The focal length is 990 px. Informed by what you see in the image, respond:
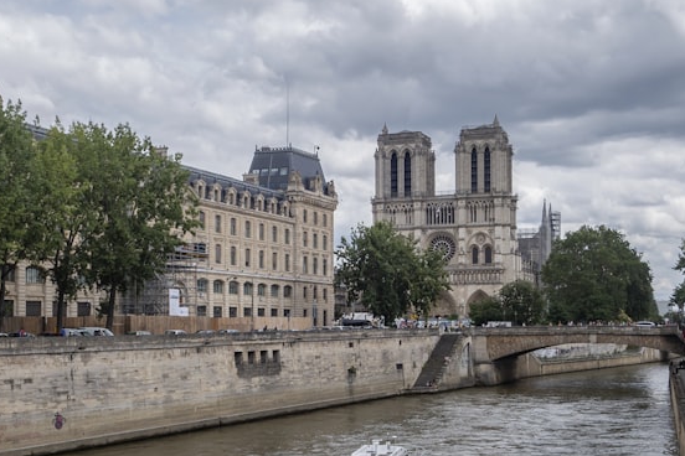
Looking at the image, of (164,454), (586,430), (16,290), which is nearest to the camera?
(164,454)

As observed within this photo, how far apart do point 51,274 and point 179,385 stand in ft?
56.9

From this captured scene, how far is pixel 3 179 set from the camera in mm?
43584

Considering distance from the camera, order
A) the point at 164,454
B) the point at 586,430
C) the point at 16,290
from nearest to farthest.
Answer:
the point at 164,454, the point at 586,430, the point at 16,290

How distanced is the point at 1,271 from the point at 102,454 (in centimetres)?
1255

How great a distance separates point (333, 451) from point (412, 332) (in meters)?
37.3

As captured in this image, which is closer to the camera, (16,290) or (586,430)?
(586,430)

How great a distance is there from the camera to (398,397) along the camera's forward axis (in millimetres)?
71386

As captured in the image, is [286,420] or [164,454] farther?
[286,420]

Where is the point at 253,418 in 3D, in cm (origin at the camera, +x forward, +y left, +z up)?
(5260, 477, -1024)

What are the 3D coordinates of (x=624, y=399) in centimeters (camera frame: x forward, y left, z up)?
(6982, -2000, -1220)

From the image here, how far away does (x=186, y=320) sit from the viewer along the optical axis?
67.4m

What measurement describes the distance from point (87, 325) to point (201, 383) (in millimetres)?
14892

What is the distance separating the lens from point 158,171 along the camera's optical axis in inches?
2287

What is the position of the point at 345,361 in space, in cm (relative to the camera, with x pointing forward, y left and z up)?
(6645, -20, -904)

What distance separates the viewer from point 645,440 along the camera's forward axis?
46.6m

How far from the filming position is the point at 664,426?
5232cm

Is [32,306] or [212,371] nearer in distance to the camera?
[212,371]

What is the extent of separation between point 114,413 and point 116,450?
3.48 meters

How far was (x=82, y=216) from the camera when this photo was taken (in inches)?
2075

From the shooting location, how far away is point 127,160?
56642 mm

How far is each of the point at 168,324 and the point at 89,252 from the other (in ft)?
37.2

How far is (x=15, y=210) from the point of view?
44.0m
